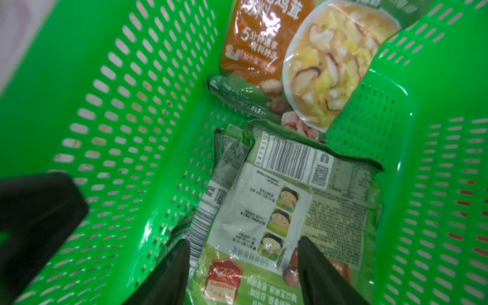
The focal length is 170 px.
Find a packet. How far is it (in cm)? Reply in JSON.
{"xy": [300, 192], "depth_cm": 13.3}
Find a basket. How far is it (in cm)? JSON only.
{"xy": [110, 113], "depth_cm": 9.3}
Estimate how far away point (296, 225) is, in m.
0.13
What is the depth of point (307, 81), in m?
0.14
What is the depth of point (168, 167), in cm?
15.0
